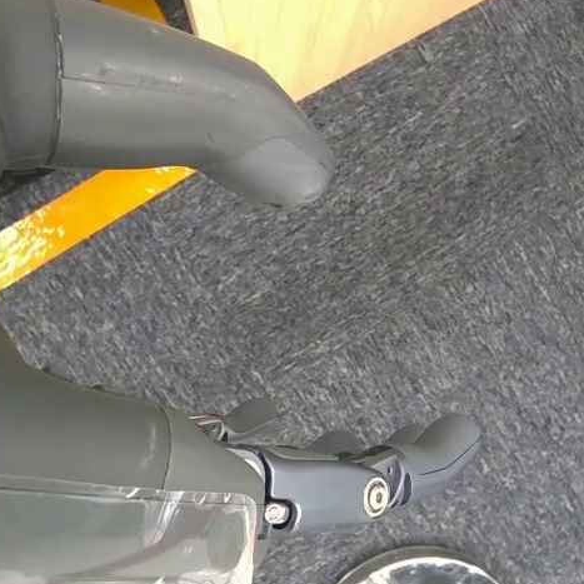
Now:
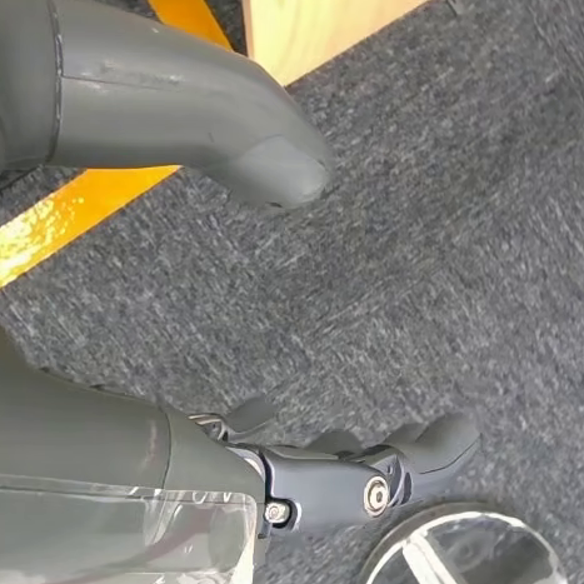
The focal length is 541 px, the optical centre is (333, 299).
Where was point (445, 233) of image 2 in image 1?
[410, 273]
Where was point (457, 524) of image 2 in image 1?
[414, 569]
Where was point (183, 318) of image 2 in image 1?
[143, 350]
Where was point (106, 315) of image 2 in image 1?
[65, 345]
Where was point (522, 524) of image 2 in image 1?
[481, 571]
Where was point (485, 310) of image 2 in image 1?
[448, 352]
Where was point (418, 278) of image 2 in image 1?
[381, 317]
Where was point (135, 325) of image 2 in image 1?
[94, 357]
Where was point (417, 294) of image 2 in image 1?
[379, 334]
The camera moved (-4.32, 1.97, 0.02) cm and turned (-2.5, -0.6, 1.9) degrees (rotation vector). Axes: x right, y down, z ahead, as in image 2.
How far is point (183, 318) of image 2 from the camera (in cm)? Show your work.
In image 1: (143, 350)
Lens distortion: small
With the camera's turn undone = (143, 350) rotated by (2.5, 0.6, -1.9) degrees = (151, 332)
Parallax in x = 151 - 183 = -32 px
Pixels from centre = 151 - 333 = -182 px
Depth = (focal length · move right - pixels from centre · move ahead) / parallax = (541 · (-4.32) - (-182) · 0.02) / (-32) = (-2337.12 - (-3.64)) / (-32) = -2333.48 / (-32) = 72.9 cm
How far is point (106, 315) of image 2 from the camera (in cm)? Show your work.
In image 1: (65, 345)
Lens distortion: small
With the camera's turn undone = (65, 345) rotated by (2.5, 0.6, -1.9) degrees = (74, 330)
Parallax in x = 74 - 106 = -32 px
Pixels from centre = 74 - 333 = -259 px
Depth = (focal length · move right - pixels from centre · move ahead) / parallax = (541 · (-4.32) - (-259) · 0.02) / (-32) = (-2337.12 - (-5.18)) / (-32) = -2331.94 / (-32) = 72.9 cm
